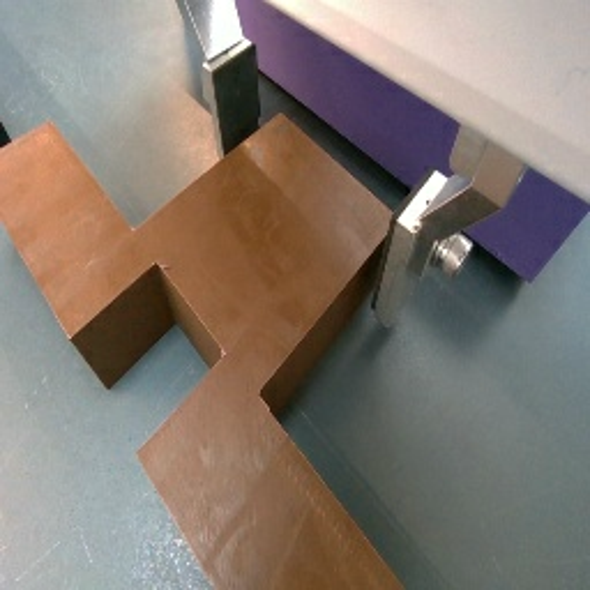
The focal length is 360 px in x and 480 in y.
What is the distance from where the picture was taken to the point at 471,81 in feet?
0.205

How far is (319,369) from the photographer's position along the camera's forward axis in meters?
0.135

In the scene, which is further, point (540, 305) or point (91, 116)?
point (91, 116)

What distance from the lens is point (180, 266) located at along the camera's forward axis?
0.115 m

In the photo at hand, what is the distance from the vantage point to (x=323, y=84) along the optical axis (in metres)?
0.176

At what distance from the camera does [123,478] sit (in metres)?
0.116

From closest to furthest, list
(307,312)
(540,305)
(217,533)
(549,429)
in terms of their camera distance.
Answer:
1. (217,533)
2. (307,312)
3. (549,429)
4. (540,305)

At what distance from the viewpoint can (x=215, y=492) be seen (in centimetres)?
8.7

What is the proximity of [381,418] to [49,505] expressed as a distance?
111 millimetres

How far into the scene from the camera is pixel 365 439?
126 mm

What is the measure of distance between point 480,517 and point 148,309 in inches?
4.82

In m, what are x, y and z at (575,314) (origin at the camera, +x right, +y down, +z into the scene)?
(0.122, 0.006, 0.152)

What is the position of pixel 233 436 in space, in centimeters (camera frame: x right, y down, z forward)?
(-1.4, 2.8, 9.3)

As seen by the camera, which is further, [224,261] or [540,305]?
[540,305]

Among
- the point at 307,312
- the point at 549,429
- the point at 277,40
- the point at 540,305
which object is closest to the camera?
the point at 307,312

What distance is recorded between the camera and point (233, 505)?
86mm

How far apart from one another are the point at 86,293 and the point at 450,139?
0.139 m

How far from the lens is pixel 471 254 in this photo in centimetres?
16.2

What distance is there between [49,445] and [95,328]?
1.53 inches

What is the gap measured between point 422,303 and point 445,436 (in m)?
0.042

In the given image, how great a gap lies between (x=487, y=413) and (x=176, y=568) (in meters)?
0.113

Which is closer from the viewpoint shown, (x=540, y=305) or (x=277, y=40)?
(x=540, y=305)

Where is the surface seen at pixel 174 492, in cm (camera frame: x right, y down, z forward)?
(-2.8, 3.6, 8.7)
